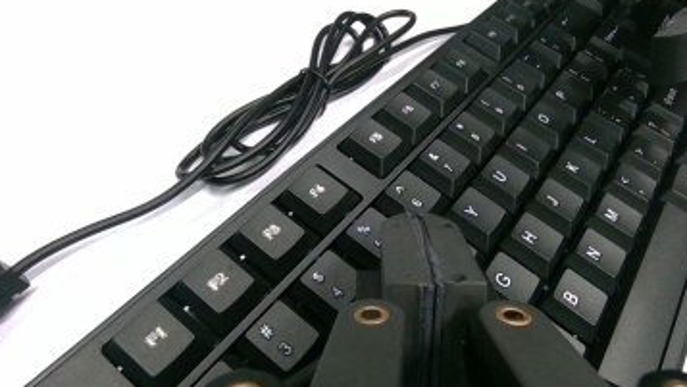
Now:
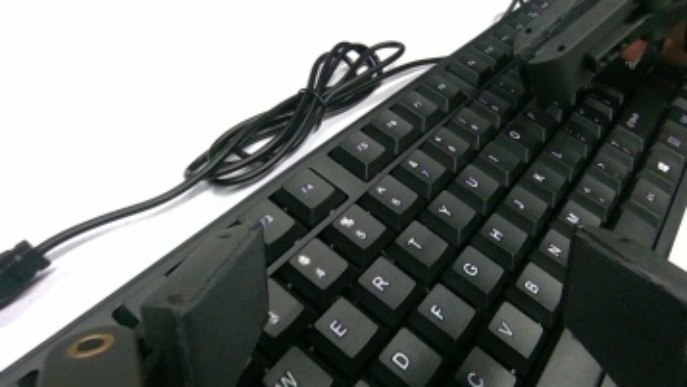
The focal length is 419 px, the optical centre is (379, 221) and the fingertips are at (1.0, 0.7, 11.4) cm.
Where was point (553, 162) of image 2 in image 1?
[586, 149]
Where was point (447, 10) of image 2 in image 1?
out of view
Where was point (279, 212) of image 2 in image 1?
[286, 220]
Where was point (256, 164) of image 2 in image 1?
[258, 158]
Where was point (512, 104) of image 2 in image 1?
[539, 82]
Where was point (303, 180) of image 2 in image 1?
[311, 180]
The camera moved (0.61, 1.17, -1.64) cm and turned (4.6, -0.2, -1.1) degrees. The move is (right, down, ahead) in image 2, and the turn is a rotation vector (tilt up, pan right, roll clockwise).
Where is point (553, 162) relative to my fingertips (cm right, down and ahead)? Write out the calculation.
In image 1: (586, 149)
Lens distortion: small
Corrected for the turn = (586, 149) rotated by (-4.6, 0.2, 1.1) degrees = (587, 187)
Shift in x = 587 - 553 = 34 px
Pixels from centre = 587 - 379 = 208 px
Depth = (focal length · move right - pixels from centre · move ahead) / shift = (419 · 0.61 - 208 · (-1.64)) / 34 = (255.59 - (-341.12)) / 34 = 596.71 / 34 = 17.6 cm
Right of the camera = (x - centre x) · depth / focal length = (553 - 379) · 17.6 / 419 = 7.3 cm
Down from the camera = (y - centre y) · depth / focal length = (162 - 221) · 17.6 / 419 = -2.5 cm
Offset = (right, down, depth) - fingertips = (7.3, -2.5, 17.6) - (1.0, 0.7, 11.4) = (6.3, -3.2, 6.2) cm
Between the fingers? no
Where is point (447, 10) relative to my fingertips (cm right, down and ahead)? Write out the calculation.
In image 1: out of view, so can't triangulate
Depth ≈ 27.4 cm
Right of the camera = (x - centre x) · depth / focal length = (447 - 379) · 27.4 / 419 = 4.4 cm
Down from the camera = (y - centre y) · depth / focal length = (10 - 221) · 27.4 / 419 = -13.8 cm
Offset = (right, down, depth) - fingertips = (4.4, -13.8, 27.4) - (1.0, 0.7, 11.4) = (3.4, -14.5, 16.0) cm
Between the fingers? no
